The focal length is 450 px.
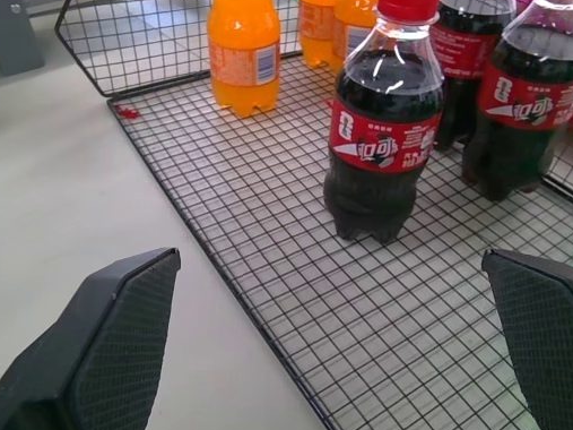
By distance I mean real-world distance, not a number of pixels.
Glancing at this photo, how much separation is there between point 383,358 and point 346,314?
3.4 cm

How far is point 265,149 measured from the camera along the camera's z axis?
1.263 feet

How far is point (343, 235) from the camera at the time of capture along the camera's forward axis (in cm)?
30.6

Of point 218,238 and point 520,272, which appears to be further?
point 218,238

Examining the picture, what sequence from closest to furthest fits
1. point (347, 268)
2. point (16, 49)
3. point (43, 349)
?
point (43, 349) → point (347, 268) → point (16, 49)

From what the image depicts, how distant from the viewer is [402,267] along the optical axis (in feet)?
0.955

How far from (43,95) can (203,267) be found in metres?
0.282

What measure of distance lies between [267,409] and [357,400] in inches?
1.83

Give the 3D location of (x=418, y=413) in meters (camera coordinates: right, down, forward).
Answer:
(0.067, 0.100, 0.218)

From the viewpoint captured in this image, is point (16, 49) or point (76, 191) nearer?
point (76, 191)

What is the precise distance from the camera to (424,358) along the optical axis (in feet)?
0.797

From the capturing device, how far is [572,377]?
0.069 metres

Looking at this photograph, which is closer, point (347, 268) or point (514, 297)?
point (514, 297)

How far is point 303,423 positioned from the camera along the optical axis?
211mm

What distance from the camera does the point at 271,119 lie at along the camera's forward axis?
0.422 metres

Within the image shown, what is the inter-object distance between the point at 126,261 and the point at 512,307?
77mm

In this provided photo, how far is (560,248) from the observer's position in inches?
12.01

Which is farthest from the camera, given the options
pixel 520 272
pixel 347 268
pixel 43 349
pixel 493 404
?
pixel 347 268

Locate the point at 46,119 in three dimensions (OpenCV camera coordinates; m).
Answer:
(-0.217, -0.087, 0.406)

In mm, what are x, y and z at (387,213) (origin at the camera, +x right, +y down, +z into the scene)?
(67, -1, 294)

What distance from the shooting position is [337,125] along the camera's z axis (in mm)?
268

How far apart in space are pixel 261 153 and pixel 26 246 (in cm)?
18.9
